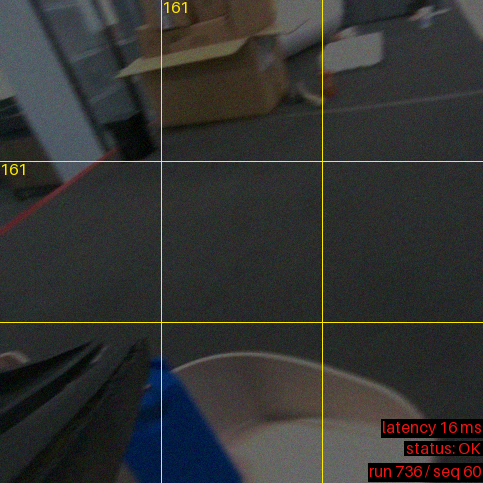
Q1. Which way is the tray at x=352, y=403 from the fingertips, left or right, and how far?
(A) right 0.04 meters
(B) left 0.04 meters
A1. (A) right 0.04 meters

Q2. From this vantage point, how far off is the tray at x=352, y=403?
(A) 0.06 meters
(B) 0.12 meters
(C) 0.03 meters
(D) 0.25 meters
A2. (D) 0.25 meters

